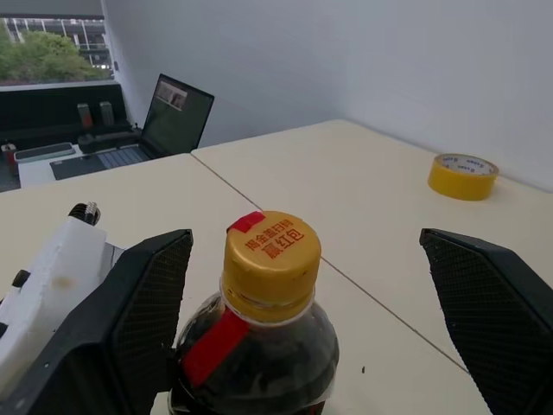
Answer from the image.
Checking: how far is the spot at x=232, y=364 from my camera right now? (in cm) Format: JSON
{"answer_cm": 9.6}
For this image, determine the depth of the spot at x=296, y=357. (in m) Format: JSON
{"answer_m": 0.100}
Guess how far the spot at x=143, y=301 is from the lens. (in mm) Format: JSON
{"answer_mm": 68}
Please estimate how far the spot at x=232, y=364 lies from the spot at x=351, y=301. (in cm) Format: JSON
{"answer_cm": 22.6}
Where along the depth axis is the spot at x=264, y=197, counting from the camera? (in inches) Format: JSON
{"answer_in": 18.4}
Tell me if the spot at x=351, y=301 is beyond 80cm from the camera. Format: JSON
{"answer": false}
